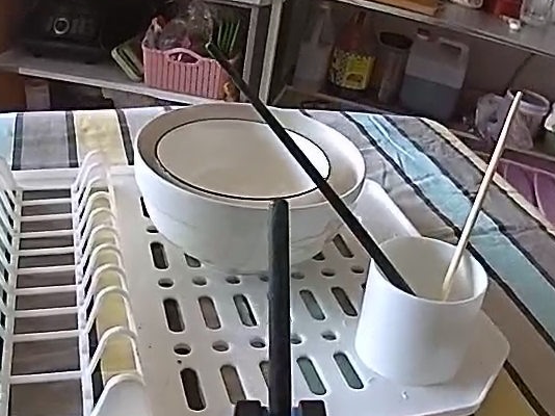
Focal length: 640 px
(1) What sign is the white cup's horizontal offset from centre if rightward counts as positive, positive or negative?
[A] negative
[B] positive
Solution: B
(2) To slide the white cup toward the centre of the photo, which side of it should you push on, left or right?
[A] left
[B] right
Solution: B
